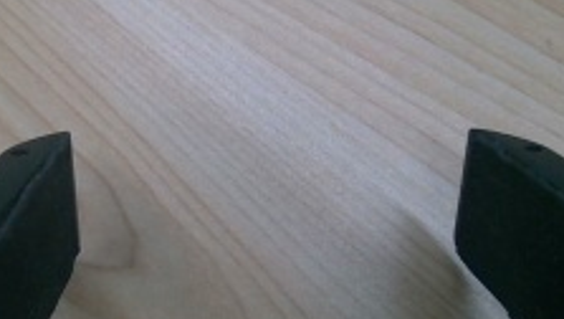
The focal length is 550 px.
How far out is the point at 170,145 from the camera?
0.117m

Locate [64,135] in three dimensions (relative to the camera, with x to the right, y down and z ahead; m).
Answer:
(-0.034, -0.004, 0.083)

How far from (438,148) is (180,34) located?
0.211ft

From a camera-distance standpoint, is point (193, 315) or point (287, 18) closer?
point (193, 315)

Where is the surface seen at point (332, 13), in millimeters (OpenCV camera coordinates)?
(12, -36, 137)

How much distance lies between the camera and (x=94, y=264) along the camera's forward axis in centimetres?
10.4

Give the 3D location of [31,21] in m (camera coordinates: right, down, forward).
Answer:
(-0.061, -0.034, 0.127)

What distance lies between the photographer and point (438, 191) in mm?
119

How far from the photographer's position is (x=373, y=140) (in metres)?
0.122

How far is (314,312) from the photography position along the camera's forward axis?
105mm

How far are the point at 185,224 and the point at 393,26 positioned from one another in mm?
70

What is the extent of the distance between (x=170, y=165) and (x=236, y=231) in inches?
0.78

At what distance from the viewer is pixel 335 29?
0.135m

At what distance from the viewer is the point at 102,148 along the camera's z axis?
0.376ft

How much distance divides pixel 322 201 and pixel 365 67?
36 mm

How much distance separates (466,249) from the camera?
4.24 inches

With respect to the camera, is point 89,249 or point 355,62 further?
point 355,62

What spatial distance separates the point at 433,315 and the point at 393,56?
5.9 cm

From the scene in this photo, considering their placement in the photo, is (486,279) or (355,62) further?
(355,62)

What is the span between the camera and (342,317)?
105 mm

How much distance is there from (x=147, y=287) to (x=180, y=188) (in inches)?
0.82
